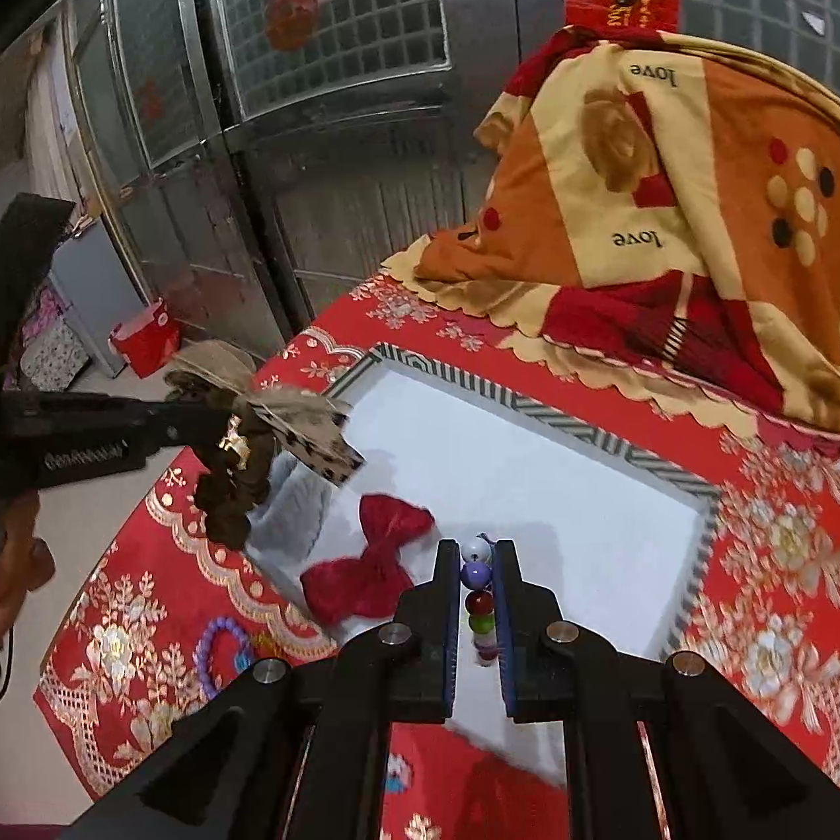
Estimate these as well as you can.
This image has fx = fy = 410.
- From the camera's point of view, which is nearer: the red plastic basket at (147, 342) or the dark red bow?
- In the depth comparison of the red plastic basket at (147, 342) and the dark red bow, the closer one is the dark red bow.
